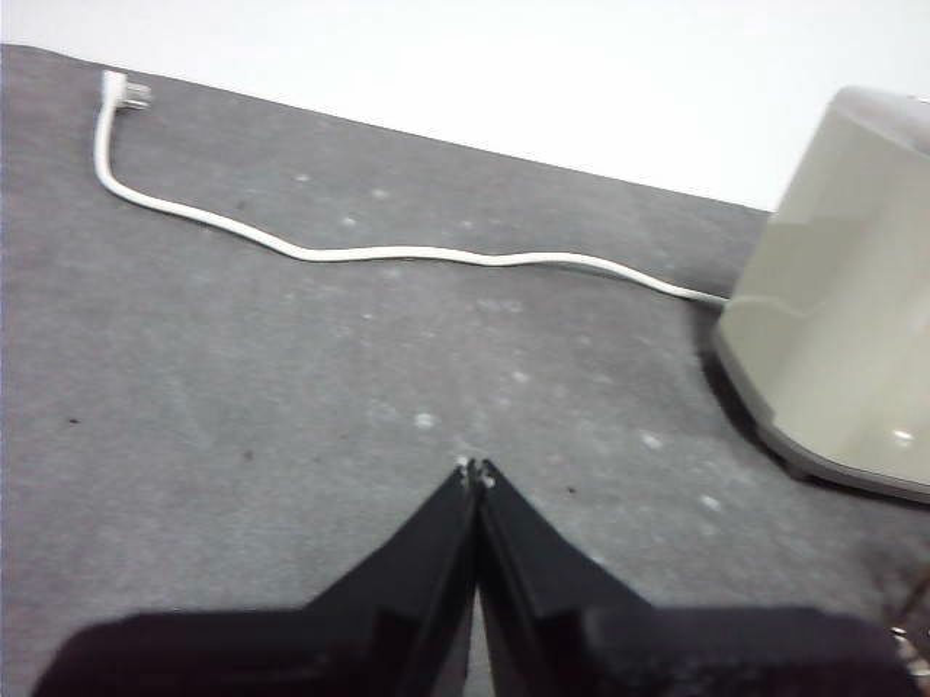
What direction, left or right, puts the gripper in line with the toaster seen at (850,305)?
right

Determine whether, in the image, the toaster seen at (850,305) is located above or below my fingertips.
above

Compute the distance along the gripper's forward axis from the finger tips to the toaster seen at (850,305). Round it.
~8 in

